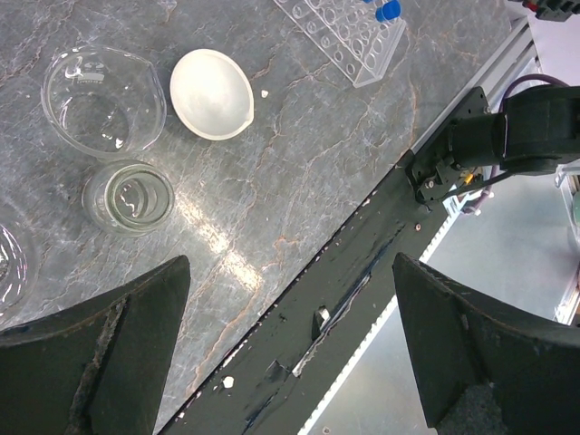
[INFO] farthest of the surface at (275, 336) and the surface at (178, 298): the surface at (275, 336)
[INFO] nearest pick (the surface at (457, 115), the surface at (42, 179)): the surface at (42, 179)
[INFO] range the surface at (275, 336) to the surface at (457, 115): 363 millimetres
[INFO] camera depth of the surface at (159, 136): 263 millimetres
